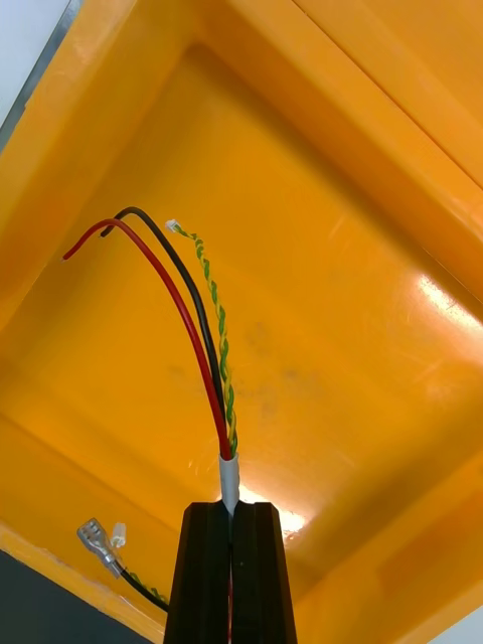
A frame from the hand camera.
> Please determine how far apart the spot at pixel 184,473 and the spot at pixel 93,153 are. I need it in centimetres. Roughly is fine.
About 22 centimeters.
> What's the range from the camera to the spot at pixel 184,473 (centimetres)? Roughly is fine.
About 29 centimeters.
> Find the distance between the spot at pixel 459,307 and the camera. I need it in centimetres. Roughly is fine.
About 24 centimeters.
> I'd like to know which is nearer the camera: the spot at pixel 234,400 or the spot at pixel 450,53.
The spot at pixel 450,53.
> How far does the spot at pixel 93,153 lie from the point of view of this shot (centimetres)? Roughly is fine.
About 20 centimeters.
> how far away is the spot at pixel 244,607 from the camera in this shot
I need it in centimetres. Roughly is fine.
About 7 centimeters.
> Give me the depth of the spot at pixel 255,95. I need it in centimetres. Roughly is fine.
About 21 centimeters.
